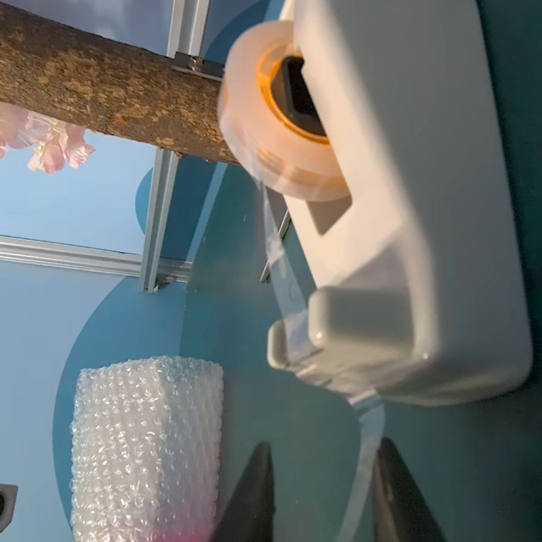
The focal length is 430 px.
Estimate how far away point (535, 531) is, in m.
0.08
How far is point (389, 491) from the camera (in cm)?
8.3
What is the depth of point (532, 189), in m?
0.10
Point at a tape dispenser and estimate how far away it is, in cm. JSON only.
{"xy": [416, 169], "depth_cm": 9.1}
